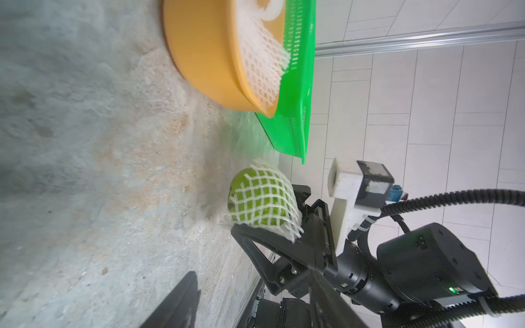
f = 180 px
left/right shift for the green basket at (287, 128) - 0.06m to the right
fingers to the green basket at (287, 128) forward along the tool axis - 0.30m
